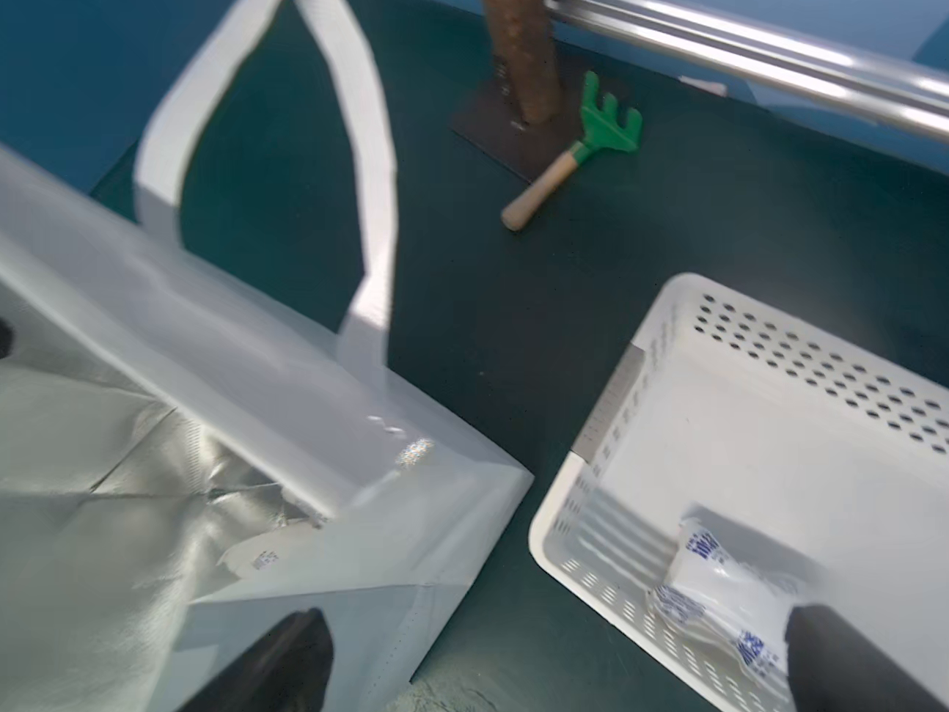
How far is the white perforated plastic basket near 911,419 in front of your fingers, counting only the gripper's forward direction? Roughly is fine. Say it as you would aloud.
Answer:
Nine inches
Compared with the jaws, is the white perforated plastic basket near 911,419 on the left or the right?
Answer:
Right
